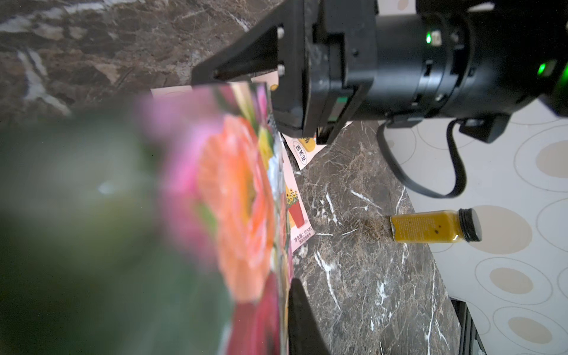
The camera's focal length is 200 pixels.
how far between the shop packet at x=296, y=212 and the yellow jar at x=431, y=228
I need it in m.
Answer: 0.222m
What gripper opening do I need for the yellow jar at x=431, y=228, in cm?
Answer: 4.3cm
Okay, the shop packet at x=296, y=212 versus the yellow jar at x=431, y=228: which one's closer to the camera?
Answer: the shop packet
